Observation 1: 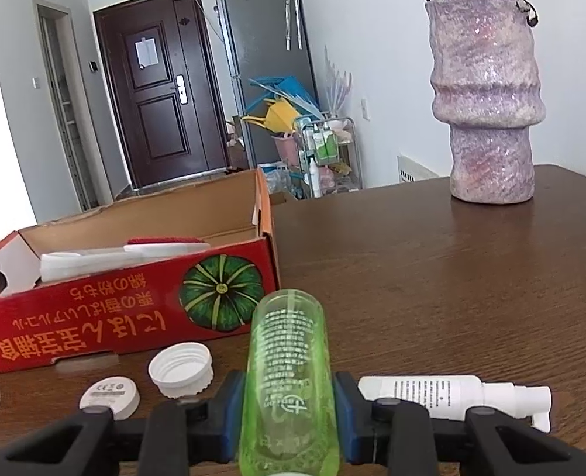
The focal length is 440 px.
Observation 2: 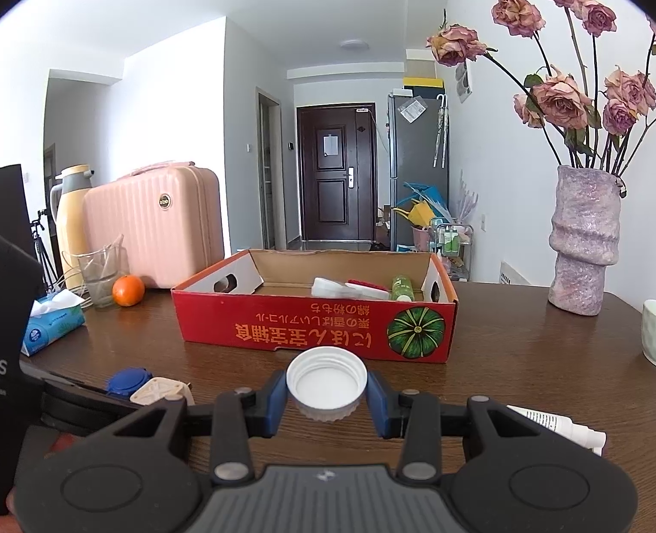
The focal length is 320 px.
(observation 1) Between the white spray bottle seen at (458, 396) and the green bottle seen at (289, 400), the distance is 10.5 cm.
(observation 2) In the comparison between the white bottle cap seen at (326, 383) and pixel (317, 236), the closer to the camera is the white bottle cap seen at (326, 383).
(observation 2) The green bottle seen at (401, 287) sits 46.2 cm from the camera.
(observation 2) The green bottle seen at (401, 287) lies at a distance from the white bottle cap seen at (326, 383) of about 35.0 cm.
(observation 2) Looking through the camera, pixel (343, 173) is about 465.2 cm away.
